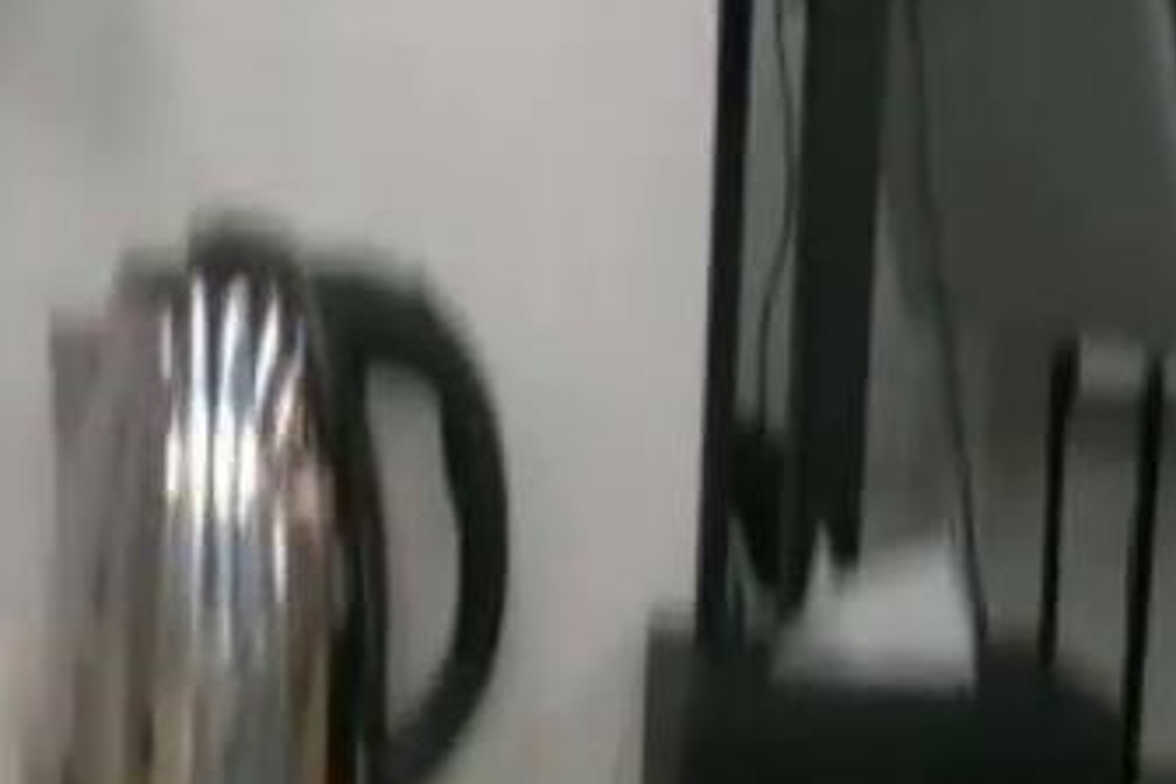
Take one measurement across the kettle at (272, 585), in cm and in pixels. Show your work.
Real span ≈ 20.4 cm
Edge pixels: (60, 574), (507, 599)
Apparent span = √((507 - 60)² + (599 - 574)²) = 448 px
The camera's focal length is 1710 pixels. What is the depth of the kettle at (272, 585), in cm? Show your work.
Depth = focal length × real span / apparent span = 1710 × 20.4 / 448 = 77.9 cm
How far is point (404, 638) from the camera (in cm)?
84.0
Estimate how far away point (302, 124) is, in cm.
83.5
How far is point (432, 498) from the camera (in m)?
0.836
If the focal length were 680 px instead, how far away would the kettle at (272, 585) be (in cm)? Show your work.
Depth = focal length × real span / apparent span = 680 × 20.4 / 448 = 31.0 cm
